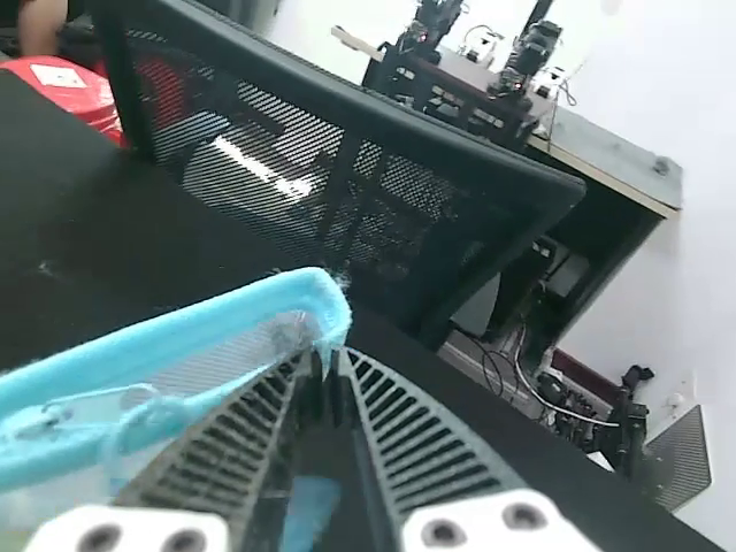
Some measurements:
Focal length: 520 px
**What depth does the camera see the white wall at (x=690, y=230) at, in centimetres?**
Approximately 134.6 centimetres

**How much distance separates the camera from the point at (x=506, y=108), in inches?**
Approximately 42.2 inches

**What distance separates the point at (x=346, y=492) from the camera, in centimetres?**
Approximately 33.9 centimetres

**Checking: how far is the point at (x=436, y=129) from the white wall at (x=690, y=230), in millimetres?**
Approximately 1205 millimetres

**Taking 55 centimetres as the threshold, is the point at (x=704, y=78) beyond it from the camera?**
Yes

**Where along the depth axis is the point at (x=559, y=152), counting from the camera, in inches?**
Approximately 49.1 inches

